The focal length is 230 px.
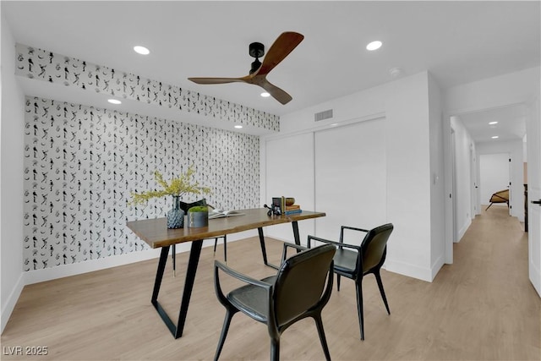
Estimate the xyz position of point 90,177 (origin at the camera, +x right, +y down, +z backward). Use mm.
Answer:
(-2328, -44, -3043)

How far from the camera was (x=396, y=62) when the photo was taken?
256cm

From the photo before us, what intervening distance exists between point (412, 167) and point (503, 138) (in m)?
6.65

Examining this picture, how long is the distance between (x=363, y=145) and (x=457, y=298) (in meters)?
2.07

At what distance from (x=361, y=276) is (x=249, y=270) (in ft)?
5.36

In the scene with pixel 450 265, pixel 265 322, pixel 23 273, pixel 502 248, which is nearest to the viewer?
pixel 265 322

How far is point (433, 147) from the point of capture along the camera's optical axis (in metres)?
2.82

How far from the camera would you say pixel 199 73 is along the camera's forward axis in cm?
278

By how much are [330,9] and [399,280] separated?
282 centimetres

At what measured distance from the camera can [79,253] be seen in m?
2.96

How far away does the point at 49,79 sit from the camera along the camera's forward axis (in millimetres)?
2330

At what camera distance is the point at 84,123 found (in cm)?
301

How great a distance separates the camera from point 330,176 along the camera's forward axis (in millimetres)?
3852

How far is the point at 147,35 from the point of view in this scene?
2086 millimetres

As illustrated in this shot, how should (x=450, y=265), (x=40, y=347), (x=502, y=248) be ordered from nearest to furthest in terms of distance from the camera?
1. (x=40, y=347)
2. (x=450, y=265)
3. (x=502, y=248)

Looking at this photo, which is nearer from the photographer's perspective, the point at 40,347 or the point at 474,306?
the point at 40,347

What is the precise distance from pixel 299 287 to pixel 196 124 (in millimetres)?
3467

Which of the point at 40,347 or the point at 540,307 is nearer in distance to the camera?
the point at 40,347

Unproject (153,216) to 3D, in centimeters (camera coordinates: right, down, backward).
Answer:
(-178, 55, -356)

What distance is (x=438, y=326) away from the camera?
183cm

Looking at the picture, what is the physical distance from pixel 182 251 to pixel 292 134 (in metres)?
2.81

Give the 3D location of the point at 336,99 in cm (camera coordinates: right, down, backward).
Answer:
(103, -126, -365)

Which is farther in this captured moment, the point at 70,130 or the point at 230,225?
the point at 70,130
